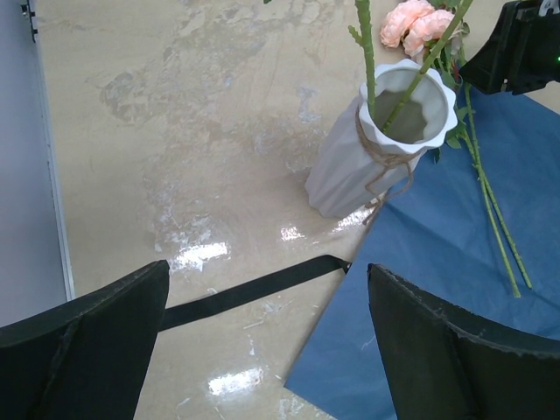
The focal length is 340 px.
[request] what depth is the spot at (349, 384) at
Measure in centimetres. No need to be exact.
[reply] about 42 cm
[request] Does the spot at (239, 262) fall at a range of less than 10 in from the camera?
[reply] nope
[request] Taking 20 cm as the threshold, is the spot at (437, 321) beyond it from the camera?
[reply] nope
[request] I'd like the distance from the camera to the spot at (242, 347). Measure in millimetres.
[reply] about 421 mm
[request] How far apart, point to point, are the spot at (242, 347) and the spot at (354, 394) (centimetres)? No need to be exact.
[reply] about 15 cm
